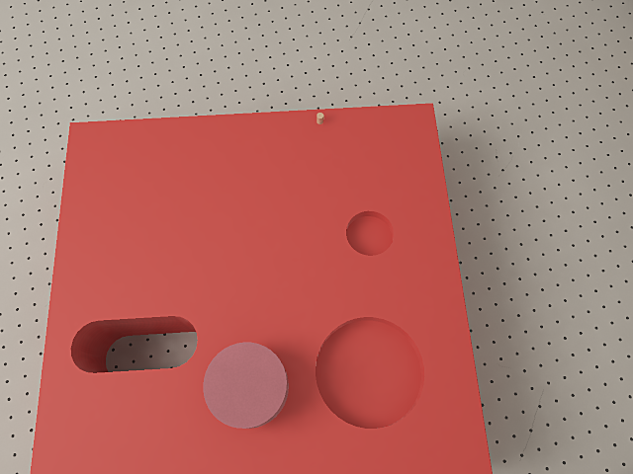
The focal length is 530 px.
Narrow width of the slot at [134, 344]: 3 cm
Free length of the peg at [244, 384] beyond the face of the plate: 2 cm
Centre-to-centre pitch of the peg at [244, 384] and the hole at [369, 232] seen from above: 10 cm
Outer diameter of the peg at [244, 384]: 4 cm
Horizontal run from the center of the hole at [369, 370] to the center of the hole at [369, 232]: 7 cm
